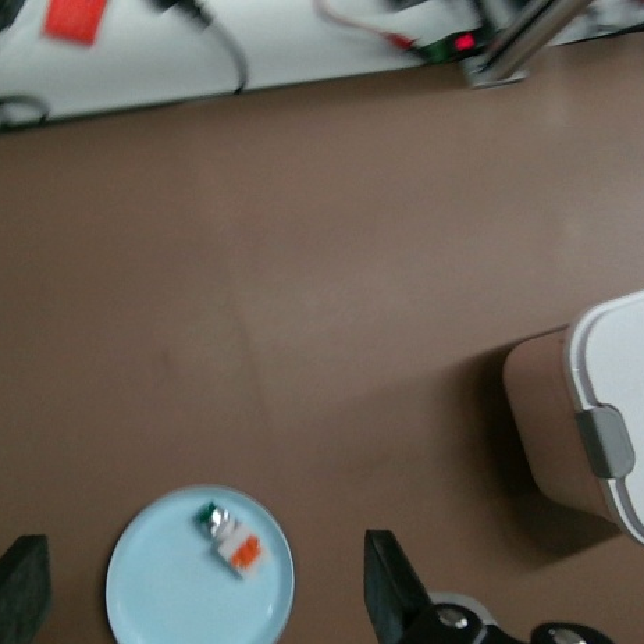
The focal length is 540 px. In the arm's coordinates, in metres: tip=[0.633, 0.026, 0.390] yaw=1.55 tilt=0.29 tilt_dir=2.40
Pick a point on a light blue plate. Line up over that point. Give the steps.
Light blue plate: pixel (180, 611)
Where the gripper would land: (164, 450)
Gap right in the image ≈ 0.015 m
Gap up in the image ≈ -0.156 m
Image right, in the arm's axes = (cos(yaw), sin(yaw)) = (cos(1.55), sin(1.55)) = (0.021, 1.000)
Image up, in the arm's axes = (-sin(yaw), cos(yaw)) = (-1.000, 0.021)
Move = gap right * image right + gap up * image up = 0.015 * (0.021, 1.000) + (-0.156) * (-1.000, 0.021) = (0.156, 0.012) m
Target = tip + move = (0.633, 0.026) + (0.156, 0.012) = (0.789, 0.038) m
Distance to move = sqrt(0.156^2 + 0.012^2) = 0.156 m
Already lined up (within 0.02 m)? 0.156 >= 0.02, so no
